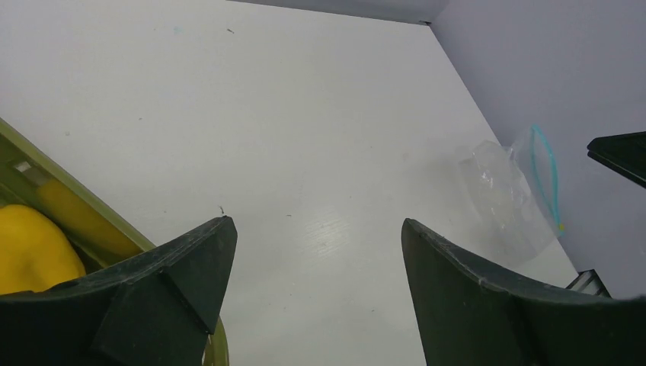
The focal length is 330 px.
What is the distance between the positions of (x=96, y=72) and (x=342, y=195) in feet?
1.153

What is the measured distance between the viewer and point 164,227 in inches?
14.14

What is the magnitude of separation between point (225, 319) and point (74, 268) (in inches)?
5.84

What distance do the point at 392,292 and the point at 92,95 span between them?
1.488 ft

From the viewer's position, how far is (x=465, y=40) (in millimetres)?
830

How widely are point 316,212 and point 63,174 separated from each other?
0.997ft

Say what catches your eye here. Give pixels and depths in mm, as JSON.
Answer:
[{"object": "bag", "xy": [499, 194], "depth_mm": 688}]

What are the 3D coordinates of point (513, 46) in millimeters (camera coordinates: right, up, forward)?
(425, 321, 750)

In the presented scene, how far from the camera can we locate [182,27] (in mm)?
486

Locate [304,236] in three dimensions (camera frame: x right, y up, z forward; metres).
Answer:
(-0.031, -0.065, 0.435)

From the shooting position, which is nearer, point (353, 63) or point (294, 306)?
point (294, 306)

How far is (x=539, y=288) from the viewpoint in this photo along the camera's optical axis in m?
0.074

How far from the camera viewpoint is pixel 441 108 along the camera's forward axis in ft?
2.372

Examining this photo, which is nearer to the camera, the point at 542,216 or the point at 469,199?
the point at 469,199

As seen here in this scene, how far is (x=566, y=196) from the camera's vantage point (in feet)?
2.375

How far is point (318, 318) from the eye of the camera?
0.398 metres

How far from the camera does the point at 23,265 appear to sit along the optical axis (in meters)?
0.239

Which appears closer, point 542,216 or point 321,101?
point 321,101
